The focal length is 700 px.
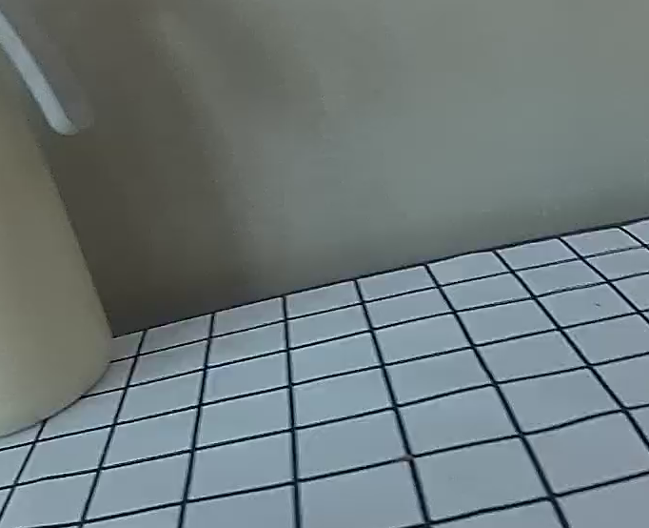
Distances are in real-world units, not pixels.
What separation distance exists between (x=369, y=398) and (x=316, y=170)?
191 millimetres

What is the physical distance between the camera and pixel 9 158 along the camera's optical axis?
0.348 metres

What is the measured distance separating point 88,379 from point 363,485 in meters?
0.194

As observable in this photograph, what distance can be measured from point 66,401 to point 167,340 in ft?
0.259

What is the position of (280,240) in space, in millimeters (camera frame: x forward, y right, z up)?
(476, -29, 16)

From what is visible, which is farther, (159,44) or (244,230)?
(244,230)

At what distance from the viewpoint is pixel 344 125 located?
18.01 inches

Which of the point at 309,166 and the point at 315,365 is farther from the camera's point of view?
the point at 309,166

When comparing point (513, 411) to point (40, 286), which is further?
point (40, 286)

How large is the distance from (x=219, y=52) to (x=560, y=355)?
0.272m

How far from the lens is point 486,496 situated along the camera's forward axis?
9.53 inches

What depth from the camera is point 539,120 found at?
0.462 metres

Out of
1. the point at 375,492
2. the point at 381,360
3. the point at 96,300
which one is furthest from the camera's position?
the point at 96,300

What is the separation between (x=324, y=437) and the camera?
29.8cm

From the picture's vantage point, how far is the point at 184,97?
0.446m

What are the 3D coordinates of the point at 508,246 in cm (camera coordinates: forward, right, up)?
(45.7, 12.1, 1.5)

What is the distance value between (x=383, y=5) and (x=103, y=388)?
0.294m

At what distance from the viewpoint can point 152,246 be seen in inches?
18.56

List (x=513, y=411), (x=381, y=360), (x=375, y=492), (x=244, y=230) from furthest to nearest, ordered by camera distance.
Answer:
1. (x=244, y=230)
2. (x=381, y=360)
3. (x=513, y=411)
4. (x=375, y=492)

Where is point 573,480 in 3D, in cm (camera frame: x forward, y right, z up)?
(24.0, 9.3, -7.3)

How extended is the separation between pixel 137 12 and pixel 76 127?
0.443ft

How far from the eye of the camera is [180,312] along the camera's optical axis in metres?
0.485

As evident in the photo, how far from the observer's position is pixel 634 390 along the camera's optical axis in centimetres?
28.4
